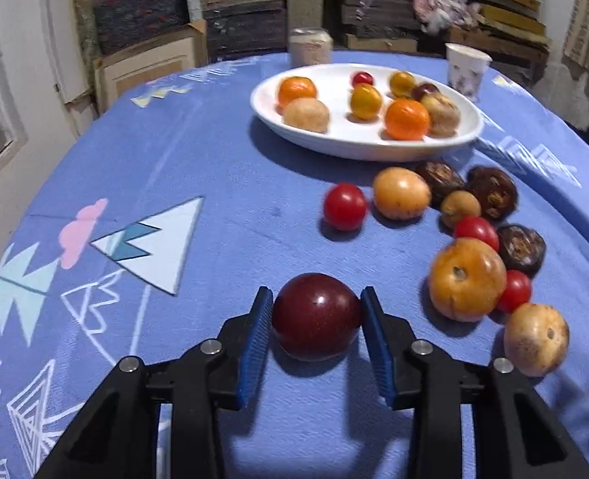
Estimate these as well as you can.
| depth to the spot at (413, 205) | 17.0 centimetres |
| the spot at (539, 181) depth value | 19.1 centimetres |
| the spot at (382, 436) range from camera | 10.1 centimetres |
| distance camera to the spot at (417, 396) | 6.2 centimetres |
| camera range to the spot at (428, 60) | 48.8 centimetres |
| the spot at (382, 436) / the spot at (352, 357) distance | 4.5 centimetres |
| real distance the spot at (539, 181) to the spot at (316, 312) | 26.1 centimetres |
